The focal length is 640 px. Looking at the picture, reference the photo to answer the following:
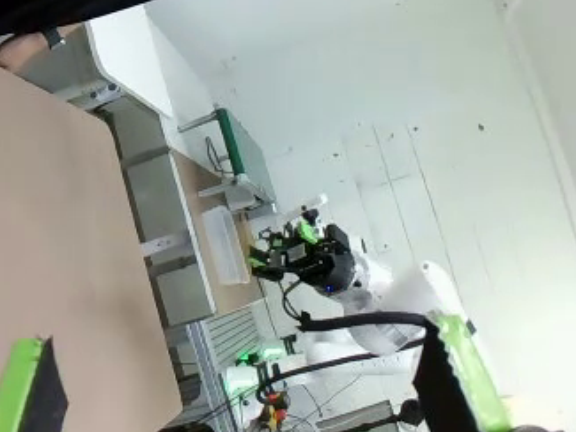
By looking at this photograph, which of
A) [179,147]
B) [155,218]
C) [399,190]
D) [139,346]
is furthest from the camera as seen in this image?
[399,190]

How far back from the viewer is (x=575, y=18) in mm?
2834

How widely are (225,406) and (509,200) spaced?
2.06 metres

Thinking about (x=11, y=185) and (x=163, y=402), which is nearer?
(x=11, y=185)

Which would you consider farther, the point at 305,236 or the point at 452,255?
the point at 452,255

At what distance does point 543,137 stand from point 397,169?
0.87 metres

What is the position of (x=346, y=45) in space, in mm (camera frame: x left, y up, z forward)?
(-339, 947, 3496)

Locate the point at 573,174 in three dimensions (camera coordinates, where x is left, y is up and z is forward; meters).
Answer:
(-1.583, 0.209, 3.320)

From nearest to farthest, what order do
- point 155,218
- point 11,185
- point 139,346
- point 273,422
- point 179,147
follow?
point 11,185
point 139,346
point 179,147
point 273,422
point 155,218

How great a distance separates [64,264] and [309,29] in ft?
9.07

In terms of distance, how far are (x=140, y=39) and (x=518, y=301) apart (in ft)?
8.12

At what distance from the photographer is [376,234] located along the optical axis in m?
3.36

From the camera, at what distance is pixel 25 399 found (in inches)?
4.38

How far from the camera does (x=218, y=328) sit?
7.180 feet

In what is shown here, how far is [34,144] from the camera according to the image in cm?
90.0

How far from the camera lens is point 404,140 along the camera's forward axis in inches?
134.50

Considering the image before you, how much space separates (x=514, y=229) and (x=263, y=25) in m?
1.73

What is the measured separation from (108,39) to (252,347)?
1.48m

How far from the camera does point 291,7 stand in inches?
124.72

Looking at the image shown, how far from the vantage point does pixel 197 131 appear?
2.20 m

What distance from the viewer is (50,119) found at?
3.204ft

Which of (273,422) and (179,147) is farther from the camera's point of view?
(273,422)

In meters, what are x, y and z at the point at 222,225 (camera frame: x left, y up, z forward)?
(0.227, -0.035, 2.230)
